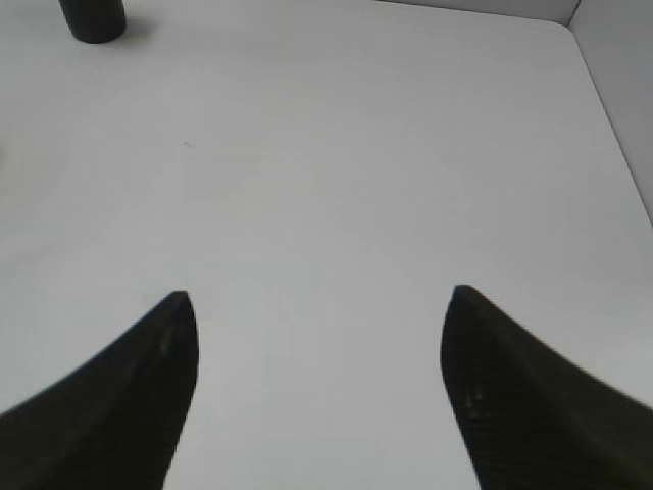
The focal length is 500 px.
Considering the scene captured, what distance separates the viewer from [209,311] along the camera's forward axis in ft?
1.12

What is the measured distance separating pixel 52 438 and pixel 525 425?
0.07 metres

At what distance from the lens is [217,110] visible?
0.46 meters

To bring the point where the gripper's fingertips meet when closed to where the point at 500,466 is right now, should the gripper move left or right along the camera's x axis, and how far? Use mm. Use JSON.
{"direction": "right", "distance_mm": 33}

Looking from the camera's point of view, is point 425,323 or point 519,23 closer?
point 425,323

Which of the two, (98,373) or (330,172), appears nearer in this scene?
(98,373)

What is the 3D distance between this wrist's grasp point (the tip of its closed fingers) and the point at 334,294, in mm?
238

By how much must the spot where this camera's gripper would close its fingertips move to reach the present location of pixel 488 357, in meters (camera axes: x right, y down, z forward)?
(0.032, 0.000, -0.025)

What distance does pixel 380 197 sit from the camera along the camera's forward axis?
41.4 centimetres

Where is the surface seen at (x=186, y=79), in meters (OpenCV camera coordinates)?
(-0.137, -0.142, 0.484)

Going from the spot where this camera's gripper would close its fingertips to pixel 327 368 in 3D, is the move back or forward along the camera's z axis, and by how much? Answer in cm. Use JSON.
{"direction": "forward", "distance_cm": 20.5}

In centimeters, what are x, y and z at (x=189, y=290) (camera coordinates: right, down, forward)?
(-9.8, 4.5, 35.2)

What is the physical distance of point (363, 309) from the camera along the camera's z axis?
0.35m

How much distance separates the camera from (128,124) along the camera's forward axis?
442 millimetres

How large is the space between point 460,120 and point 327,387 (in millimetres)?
288

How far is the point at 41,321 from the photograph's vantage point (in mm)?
331

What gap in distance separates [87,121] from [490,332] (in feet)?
1.43

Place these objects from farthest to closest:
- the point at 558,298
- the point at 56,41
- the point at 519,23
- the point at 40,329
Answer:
the point at 519,23 → the point at 56,41 → the point at 558,298 → the point at 40,329

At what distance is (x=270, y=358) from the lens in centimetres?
32.7

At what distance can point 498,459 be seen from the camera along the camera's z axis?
0.09 metres

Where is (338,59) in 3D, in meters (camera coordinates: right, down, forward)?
(0.010, -0.173, 0.521)

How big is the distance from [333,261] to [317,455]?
0.13m

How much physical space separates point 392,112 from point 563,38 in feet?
0.82

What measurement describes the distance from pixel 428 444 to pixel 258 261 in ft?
0.55

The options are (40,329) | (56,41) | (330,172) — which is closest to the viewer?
(40,329)

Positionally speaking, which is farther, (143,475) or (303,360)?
(303,360)

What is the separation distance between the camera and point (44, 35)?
1.663 ft
